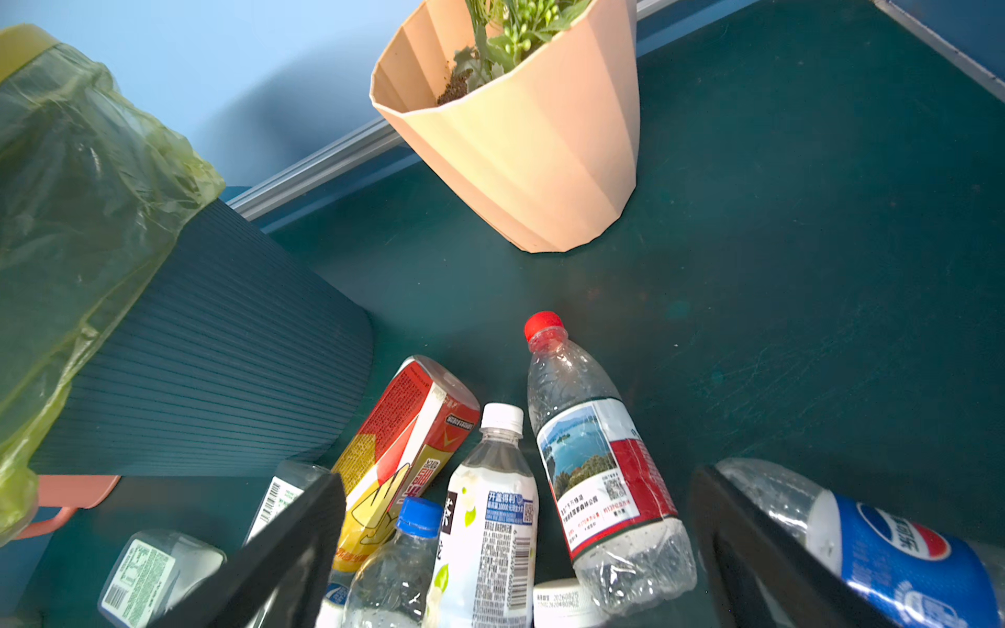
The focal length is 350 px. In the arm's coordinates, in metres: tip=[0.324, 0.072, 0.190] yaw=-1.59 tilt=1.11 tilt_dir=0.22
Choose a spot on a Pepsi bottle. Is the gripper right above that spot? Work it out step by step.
Pepsi bottle: at (896, 548)
Going straight down, the gripper lands at: (593, 515)
Gap right in the image ≈ 0.114 m
Gap up in the image ≈ -0.014 m
Image right, in the arm's axes = (cos(yaw), sin(yaw)) = (cos(-1.59), sin(-1.59)) = (-0.019, -1.000)
Image up, in the arm's axes = (-sin(yaw), cos(yaw)) = (1.000, -0.019)
Move = gap right × image right + gap up × image up = 0.114 × (-0.019, -1.000) + (-0.014) × (1.000, -0.019) = (-0.016, -0.114) m
Goal = tip + move = (0.324, 0.072) + (-0.016, -0.114) = (0.308, -0.042) m
Length of the move = √((-0.016)² + (-0.114)²) = 0.115 m
Lined up (within 0.02 m)? 0.115 ≥ 0.02, so no
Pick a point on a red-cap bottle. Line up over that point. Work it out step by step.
Red-cap bottle: at (593, 462)
Going straight down, the gripper lands at: (593, 515)
Gap right in the image ≈ 0.003 m
Gap up in the image ≈ 0.023 m
Image right, in the arm's axes = (cos(yaw), sin(yaw)) = (cos(-1.59), sin(-1.59)) = (-0.019, -1.000)
Image up, in the arm's axes = (-sin(yaw), cos(yaw)) = (1.000, -0.019)
Move = gap right × image right + gap up × image up = 0.003 × (-0.019, -1.000) + 0.023 × (1.000, -0.019) = (0.023, -0.003) m
Goal = tip + move = (0.324, 0.072) + (0.023, -0.003) = (0.347, 0.069) m
Length of the move = √(0.023² + (-0.003)²) = 0.023 m
Lined up to begin with (within 0.02 m)? 0.023 ≥ 0.02, so no
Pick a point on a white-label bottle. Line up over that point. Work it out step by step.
White-label bottle: at (490, 505)
Going straight down, the gripper lands at: (593, 515)
Gap right in the image ≈ -0.063 m
Gap up in the image ≈ 0.007 m
Image right, in the arm's axes = (cos(yaw), sin(yaw)) = (cos(-1.59), sin(-1.59)) = (-0.019, -1.000)
Image up, in the arm's axes = (-sin(yaw), cos(yaw)) = (1.000, -0.019)
Move = gap right × image right + gap up × image up = -0.063 × (-0.019, -1.000) + 0.007 × (1.000, -0.019) = (0.008, 0.063) m
Goal = tip + move = (0.324, 0.072) + (0.008, 0.063) = (0.332, 0.135) m
Length of the move = √(0.008² + 0.063²) = 0.064 m
Lined up to begin with (within 0.02 m)? 0.064 ≥ 0.02, so no
